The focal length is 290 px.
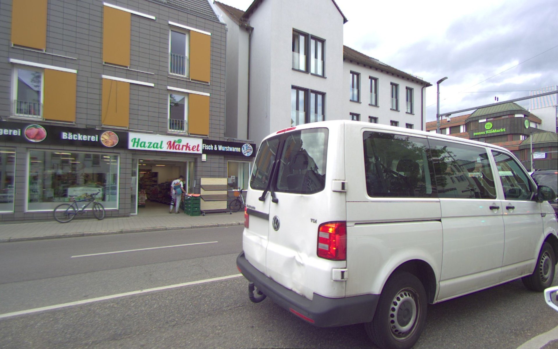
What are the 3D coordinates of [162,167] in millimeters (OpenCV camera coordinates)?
(-8782, -680, 21073)

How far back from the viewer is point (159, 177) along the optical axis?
2097 centimetres

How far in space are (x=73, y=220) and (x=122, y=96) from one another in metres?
4.96

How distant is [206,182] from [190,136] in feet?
7.00

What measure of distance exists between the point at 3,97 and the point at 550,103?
8062 centimetres

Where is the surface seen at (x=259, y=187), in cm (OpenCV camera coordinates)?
(-22, 11, 291)

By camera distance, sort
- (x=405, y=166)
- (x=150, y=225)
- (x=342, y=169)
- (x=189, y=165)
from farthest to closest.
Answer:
(x=189, y=165) > (x=150, y=225) > (x=405, y=166) > (x=342, y=169)

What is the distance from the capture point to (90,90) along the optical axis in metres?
11.2

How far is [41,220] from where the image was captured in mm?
9545

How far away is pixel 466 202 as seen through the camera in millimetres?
2972

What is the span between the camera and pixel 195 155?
43.3 feet

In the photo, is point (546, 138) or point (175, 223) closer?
point (175, 223)

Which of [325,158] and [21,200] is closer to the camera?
[325,158]

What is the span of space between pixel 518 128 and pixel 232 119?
57.5m

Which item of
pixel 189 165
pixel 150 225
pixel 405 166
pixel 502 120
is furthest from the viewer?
pixel 502 120

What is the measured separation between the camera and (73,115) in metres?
10.9

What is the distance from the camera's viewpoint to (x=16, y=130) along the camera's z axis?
9.96m

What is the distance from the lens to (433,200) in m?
2.69

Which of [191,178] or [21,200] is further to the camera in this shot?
[191,178]

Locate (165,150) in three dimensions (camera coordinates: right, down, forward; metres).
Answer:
(-5.08, -1.10, 12.57)

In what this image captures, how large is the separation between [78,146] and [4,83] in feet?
9.50

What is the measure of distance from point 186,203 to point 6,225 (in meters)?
5.84

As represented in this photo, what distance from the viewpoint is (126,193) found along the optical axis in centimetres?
1174
